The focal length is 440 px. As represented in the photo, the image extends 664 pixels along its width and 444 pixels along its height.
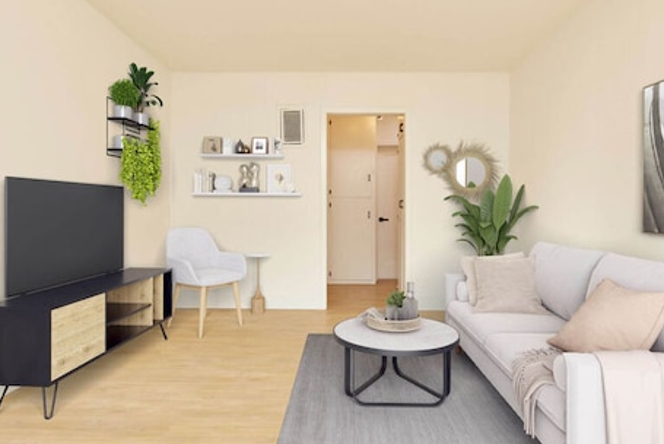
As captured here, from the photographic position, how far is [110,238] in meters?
3.50

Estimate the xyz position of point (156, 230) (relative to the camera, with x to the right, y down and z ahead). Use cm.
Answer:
(-178, 7, 453)

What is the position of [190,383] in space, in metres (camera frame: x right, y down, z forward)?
(-0.91, 1.03, 2.93)

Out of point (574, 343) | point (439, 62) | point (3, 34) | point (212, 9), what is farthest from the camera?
point (439, 62)

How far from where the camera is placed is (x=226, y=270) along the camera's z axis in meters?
4.33

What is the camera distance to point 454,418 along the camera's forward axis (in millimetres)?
2469

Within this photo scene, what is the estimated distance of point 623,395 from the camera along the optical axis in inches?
63.6

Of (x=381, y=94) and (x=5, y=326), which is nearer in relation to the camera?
(x=5, y=326)

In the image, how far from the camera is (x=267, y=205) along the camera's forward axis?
4931 millimetres

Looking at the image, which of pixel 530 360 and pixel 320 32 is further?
pixel 320 32

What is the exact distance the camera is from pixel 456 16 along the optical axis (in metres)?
3.34

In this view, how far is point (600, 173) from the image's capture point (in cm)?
303

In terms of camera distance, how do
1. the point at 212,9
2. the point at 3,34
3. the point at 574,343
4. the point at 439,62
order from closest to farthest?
the point at 574,343
the point at 3,34
the point at 212,9
the point at 439,62

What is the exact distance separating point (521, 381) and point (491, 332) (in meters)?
0.62

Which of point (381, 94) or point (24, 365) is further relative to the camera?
point (381, 94)

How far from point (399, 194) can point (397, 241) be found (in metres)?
0.71

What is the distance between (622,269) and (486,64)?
286cm

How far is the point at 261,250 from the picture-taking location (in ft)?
16.3

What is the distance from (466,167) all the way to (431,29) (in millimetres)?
1712

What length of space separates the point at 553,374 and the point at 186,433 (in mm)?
1773

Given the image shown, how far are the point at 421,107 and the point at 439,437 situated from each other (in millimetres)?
3502

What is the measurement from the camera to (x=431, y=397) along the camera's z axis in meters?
2.73

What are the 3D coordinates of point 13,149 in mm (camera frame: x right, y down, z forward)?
(-1892, -436, 2617)
